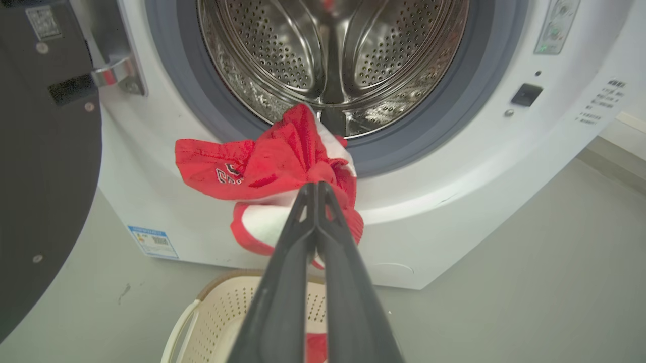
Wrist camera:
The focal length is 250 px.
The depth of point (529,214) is 846 mm.
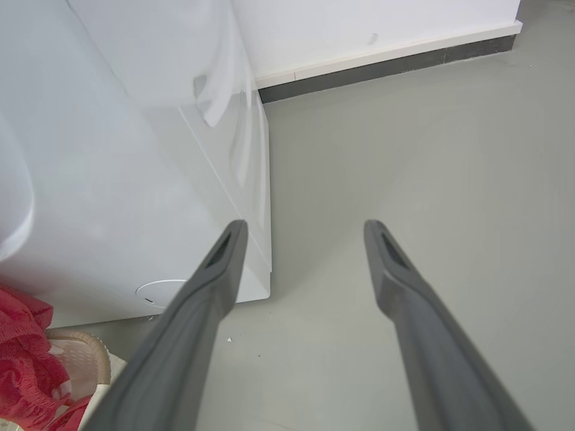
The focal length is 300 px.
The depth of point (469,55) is 764 mm.
